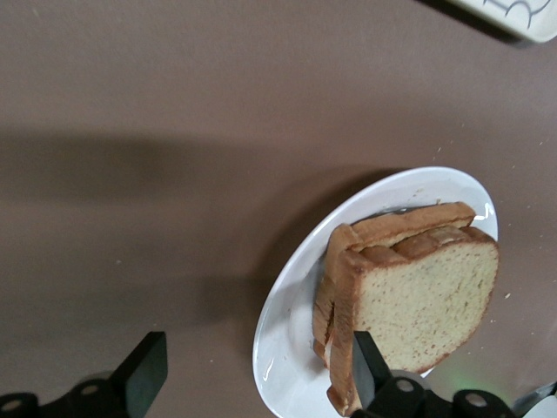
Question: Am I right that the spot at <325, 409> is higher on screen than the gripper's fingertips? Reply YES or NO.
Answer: NO.

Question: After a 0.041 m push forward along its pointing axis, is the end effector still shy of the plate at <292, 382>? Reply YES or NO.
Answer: YES

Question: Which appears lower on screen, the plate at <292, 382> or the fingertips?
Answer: In the photo, the plate at <292, 382> appears lower than the fingertips.

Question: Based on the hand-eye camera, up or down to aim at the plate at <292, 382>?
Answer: That's a move down.

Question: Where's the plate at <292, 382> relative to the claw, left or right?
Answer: Hmm, right.

